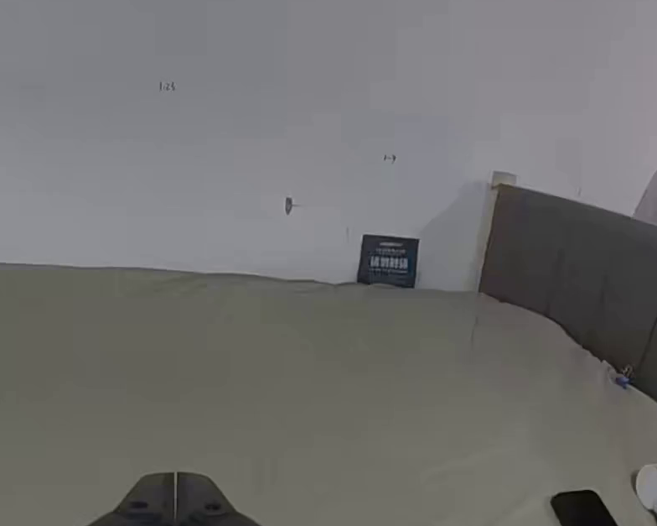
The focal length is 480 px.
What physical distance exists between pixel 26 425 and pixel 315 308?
0.681m

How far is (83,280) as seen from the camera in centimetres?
95.8

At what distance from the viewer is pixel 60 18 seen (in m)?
0.956

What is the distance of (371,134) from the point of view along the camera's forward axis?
1281mm

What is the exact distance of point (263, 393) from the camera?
648 mm

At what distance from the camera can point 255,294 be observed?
1.069m

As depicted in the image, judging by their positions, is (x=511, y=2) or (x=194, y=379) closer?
(x=194, y=379)

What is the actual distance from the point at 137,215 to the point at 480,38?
3.652ft

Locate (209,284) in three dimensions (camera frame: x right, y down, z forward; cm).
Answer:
(-27.5, 5.1, 108.6)

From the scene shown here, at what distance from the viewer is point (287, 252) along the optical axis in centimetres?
129.0

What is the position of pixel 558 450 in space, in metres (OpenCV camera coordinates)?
(0.337, 0.249, 0.603)

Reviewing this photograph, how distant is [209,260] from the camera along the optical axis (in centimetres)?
122.9

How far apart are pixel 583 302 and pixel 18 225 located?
137.2cm

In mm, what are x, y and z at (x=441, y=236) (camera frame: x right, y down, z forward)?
(339, -78, 1420)

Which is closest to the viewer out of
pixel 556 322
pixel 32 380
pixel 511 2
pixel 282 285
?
pixel 32 380

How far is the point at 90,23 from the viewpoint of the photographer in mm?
985

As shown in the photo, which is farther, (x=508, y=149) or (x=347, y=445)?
(x=508, y=149)

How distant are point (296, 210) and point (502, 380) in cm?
70.6

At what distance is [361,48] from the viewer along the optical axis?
3.979 feet

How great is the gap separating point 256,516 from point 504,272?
3.358ft

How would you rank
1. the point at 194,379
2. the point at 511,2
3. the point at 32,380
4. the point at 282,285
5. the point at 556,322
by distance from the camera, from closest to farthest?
the point at 32,380 < the point at 194,379 < the point at 556,322 < the point at 282,285 < the point at 511,2

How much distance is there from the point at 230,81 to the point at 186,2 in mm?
236

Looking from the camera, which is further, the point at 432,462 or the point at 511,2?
the point at 511,2
